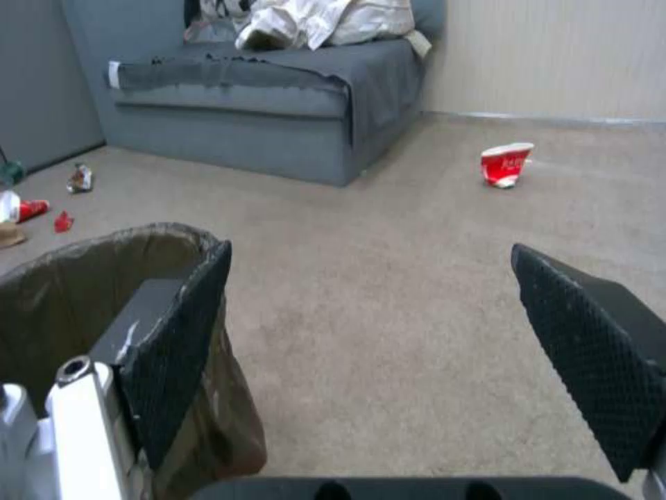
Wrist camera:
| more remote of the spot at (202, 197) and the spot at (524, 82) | the spot at (524, 82) |
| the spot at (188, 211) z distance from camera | 105.7 centimeters |
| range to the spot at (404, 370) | 54.1 centimeters |
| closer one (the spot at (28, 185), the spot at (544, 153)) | the spot at (544, 153) |
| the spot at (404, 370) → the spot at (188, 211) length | 80.3 centimeters |
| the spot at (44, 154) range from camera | 149.1 centimeters |
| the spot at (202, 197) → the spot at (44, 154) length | 94.5 centimeters |
